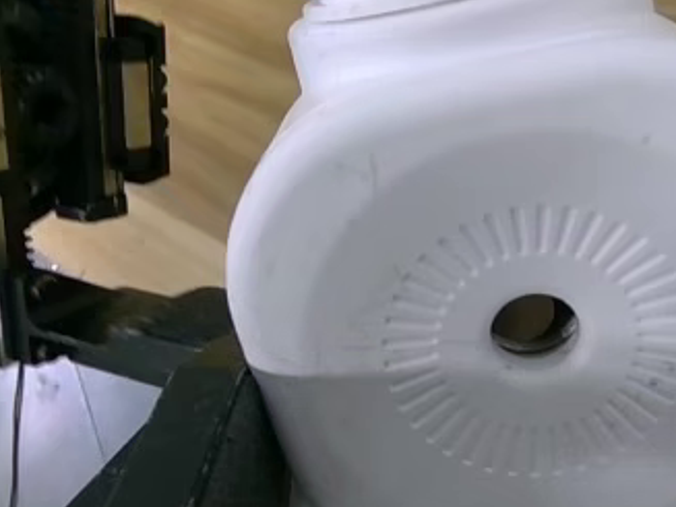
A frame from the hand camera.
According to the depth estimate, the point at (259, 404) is 0.084 m from the camera.
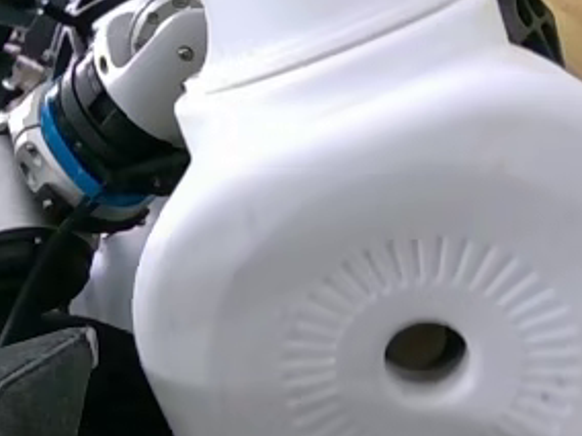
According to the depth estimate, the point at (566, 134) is 0.076 m from the camera.
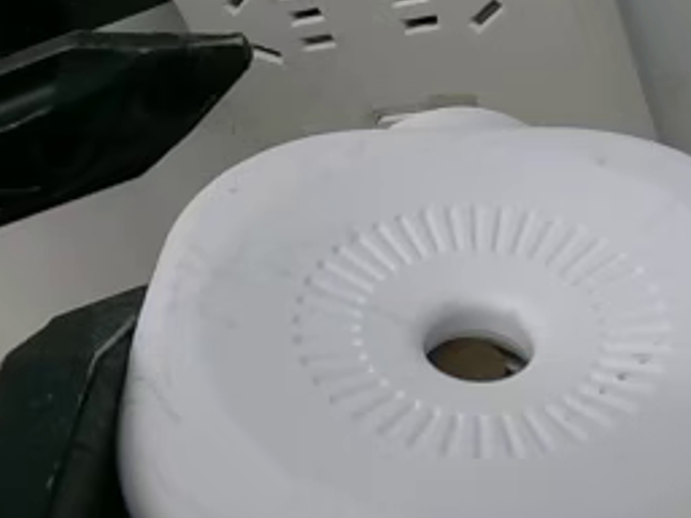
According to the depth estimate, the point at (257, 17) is 0.216 m from the camera.
